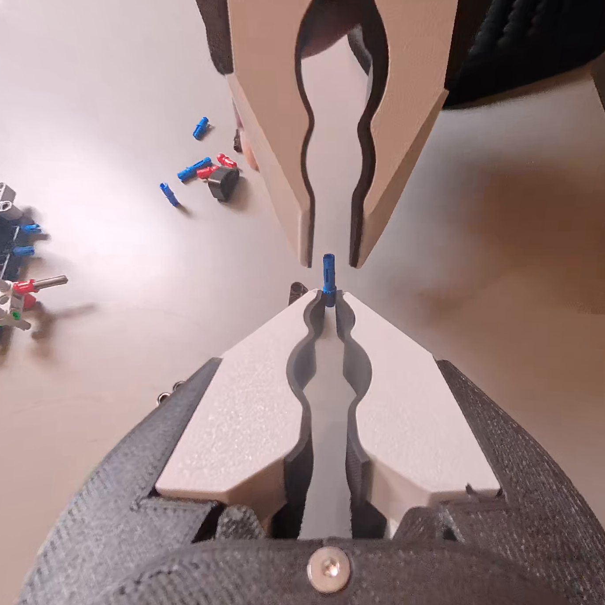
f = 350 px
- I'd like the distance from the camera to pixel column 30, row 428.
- 183 millimeters
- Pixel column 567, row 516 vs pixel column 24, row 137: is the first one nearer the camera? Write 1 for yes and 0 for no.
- 1
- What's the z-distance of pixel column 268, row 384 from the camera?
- 87 millimeters
